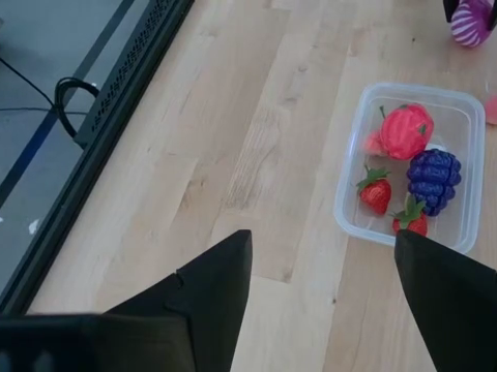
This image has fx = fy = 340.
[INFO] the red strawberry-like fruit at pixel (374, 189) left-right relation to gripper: right
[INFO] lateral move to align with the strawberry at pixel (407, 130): 10cm to the right
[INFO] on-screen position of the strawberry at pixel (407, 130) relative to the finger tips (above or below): above
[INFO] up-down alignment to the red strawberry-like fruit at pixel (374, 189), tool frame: 6cm down
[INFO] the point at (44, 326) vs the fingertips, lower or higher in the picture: lower
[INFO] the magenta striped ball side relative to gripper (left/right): right
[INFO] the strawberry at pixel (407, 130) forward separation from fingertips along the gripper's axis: 23cm
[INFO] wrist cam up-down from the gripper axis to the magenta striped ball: 10cm up
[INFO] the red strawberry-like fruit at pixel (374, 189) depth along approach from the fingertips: 21cm
